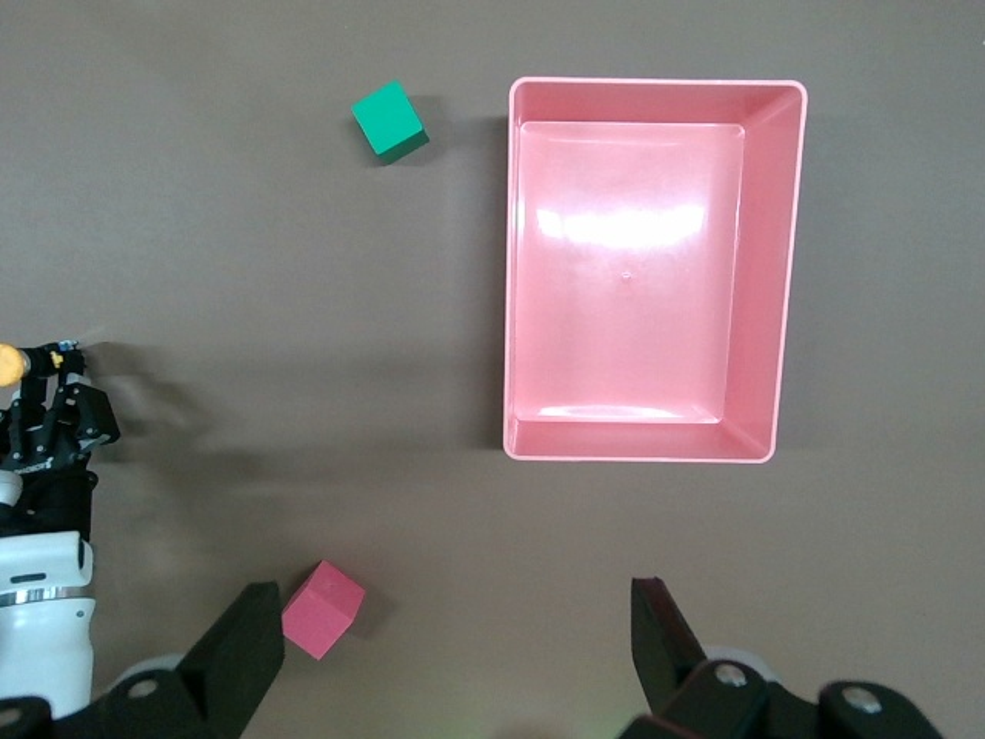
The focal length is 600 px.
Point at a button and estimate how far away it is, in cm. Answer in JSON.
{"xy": [13, 364], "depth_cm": 50.2}
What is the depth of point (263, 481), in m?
0.646
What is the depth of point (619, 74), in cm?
56.7
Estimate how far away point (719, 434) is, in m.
0.592
